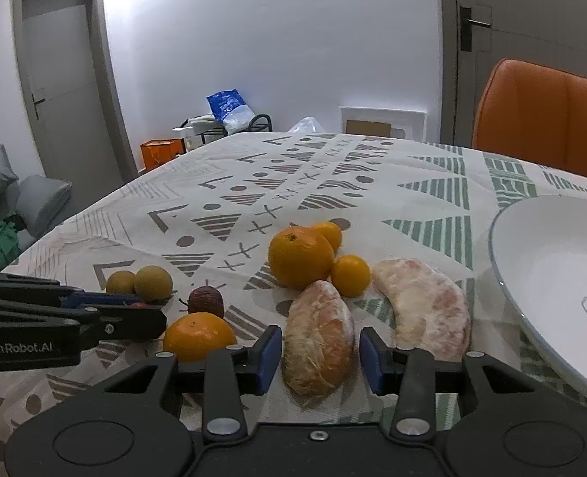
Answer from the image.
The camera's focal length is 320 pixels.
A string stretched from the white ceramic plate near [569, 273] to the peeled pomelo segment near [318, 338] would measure 20 cm.
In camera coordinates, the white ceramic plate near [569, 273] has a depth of 17 cm.
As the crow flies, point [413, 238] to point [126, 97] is 283 cm.
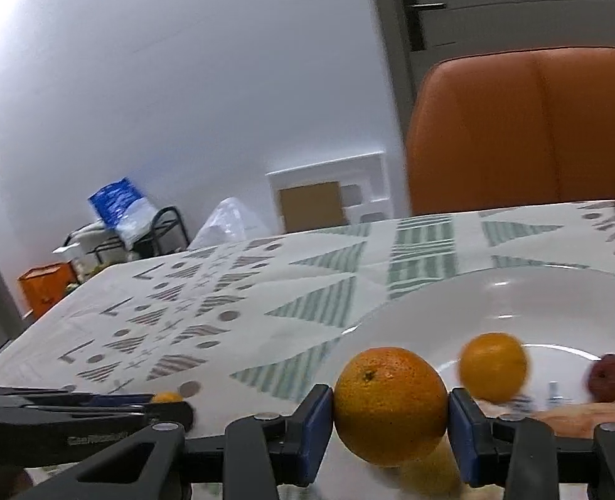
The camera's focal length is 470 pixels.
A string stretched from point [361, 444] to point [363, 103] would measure 163 cm.
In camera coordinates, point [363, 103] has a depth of 163 cm.
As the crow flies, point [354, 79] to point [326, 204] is 48 cm.
